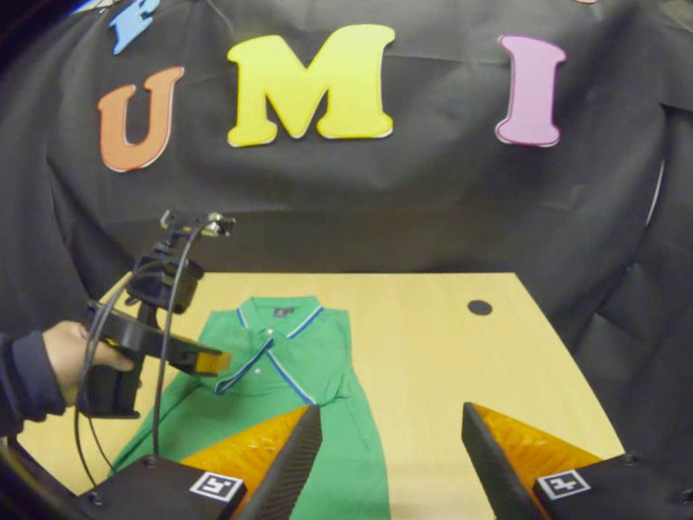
<question>How far does the point at (328,403) lie from the point of view of this shot?
[A] 61cm
[B] 92cm
[C] 138cm
[D] 40cm</question>
<answer>[D] 40cm</answer>
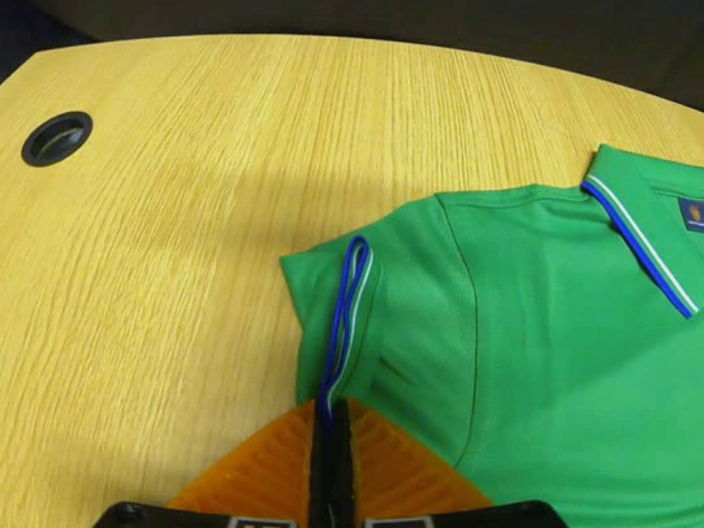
<question>How far does the point at (584,342) lie from the point of view of this shot?
[A] 72cm
[B] 34cm
[C] 7cm
[D] 16cm</question>
<answer>[D] 16cm</answer>
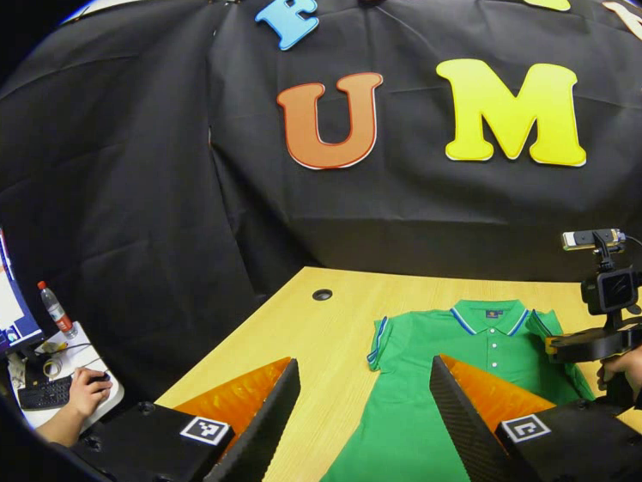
<question>How far does the point at (469,219) lie from the point of view of this shot?
[A] 121cm
[B] 262cm
[C] 26cm
[D] 56cm</question>
<answer>[D] 56cm</answer>
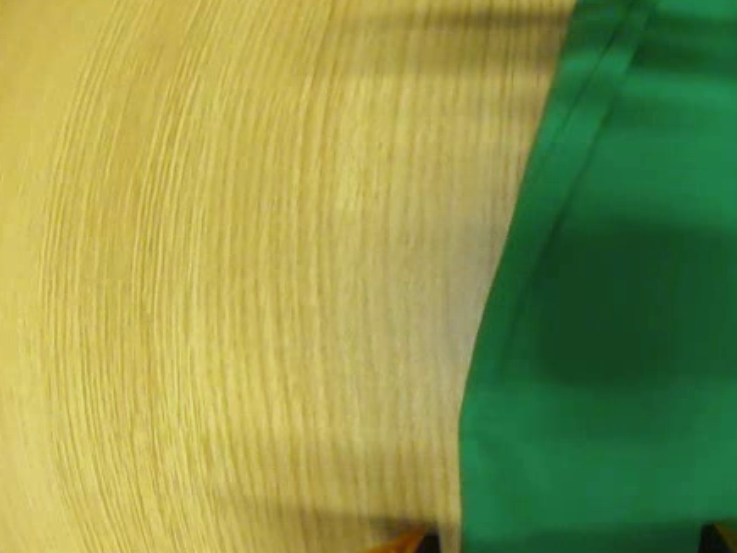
<question>How far does the point at (400,477) lie from the point of view of this shot?
[A] 13cm
[B] 5cm
[C] 8cm
[D] 21cm</question>
<answer>[A] 13cm</answer>
